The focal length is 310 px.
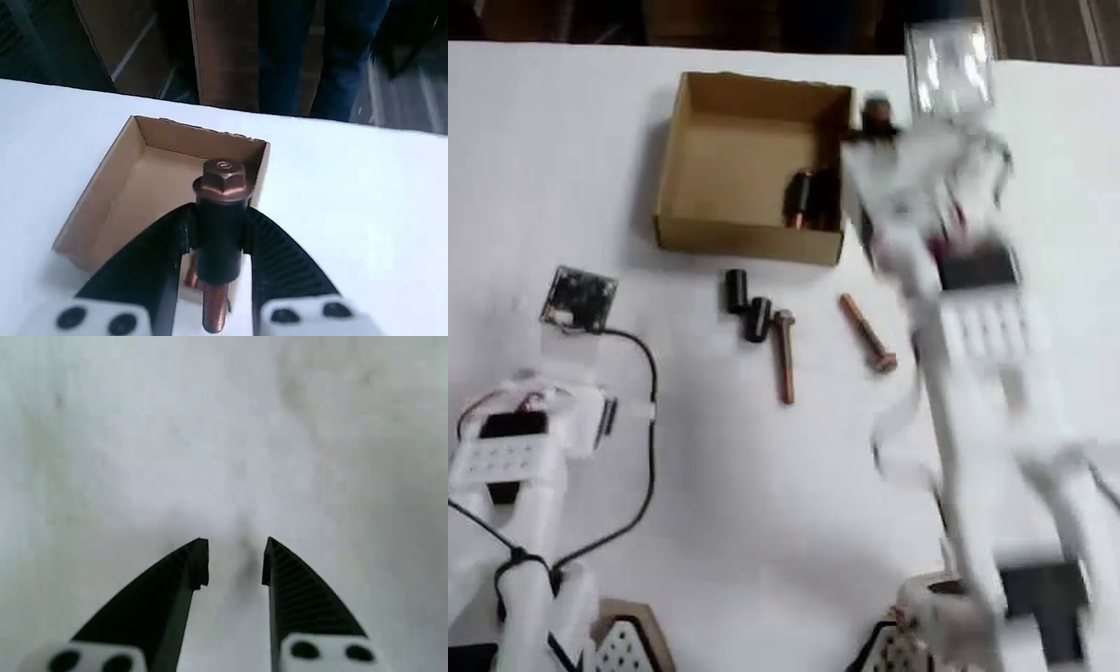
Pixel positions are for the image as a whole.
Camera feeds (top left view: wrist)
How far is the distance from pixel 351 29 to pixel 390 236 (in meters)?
0.626

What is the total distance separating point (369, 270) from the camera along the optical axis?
0.947 ft

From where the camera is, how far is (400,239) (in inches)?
12.02

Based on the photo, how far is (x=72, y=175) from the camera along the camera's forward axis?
0.362 metres

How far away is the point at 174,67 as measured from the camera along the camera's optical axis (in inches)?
64.20

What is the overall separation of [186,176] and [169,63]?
4.715ft

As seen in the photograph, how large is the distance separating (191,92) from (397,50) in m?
1.108

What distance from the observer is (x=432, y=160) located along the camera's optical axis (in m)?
0.358

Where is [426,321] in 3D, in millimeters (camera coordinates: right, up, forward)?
(163, -128, 263)

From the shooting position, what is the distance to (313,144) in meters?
0.376

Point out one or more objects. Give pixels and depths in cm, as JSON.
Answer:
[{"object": "copper bolt", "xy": [224, 183], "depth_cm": 12.1}, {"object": "black sleeve", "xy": [220, 239], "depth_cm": 12.8}]

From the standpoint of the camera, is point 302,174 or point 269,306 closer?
point 269,306

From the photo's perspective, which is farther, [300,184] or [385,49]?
[385,49]

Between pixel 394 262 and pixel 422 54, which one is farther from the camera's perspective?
pixel 422 54

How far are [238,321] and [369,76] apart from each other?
5.135ft

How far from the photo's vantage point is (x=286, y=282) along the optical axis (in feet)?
0.294

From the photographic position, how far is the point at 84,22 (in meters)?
1.057

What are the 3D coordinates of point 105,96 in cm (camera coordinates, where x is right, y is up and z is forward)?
(-17.3, 9.9, 43.8)
